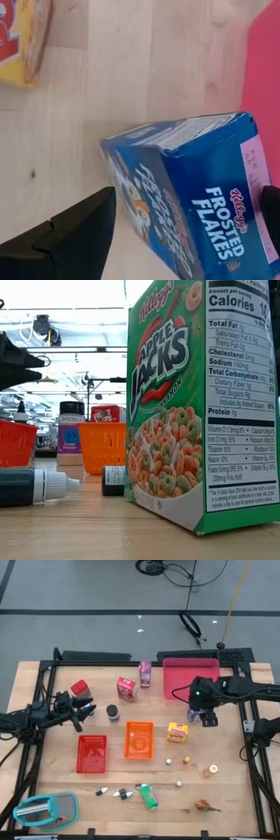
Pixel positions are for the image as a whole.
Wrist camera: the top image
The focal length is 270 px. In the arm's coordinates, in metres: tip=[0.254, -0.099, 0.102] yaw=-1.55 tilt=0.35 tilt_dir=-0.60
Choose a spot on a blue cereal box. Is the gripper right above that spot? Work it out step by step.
Blue cereal box: pixel (194, 199)
Spot straight below the gripper: (187, 197)
Offset right in the picture ≈ -0.001 m
Offset up in the picture ≈ 0.002 m
Picture right, in the arm's axes = (cos(yaw), sin(yaw)) = (cos(-1.55), sin(-1.55)) = (0.021, -1.000)
Picture up, in the arm's axes = (-sin(yaw), cos(yaw)) = (1.000, 0.021)
Move = offset right * picture right + offset up * picture up = -0.001 * (0.021, -1.000) + 0.002 * (1.000, 0.021) = (0.002, 0.001) m
Target = tip + move = (0.254, -0.099) + (0.002, 0.001) = (0.256, -0.098) m
Length of the move = sqrt(0.002^2 + 0.001^2) = 0.002 m
Lined up (within 0.02 m)? 0.002 < 0.02, so yes
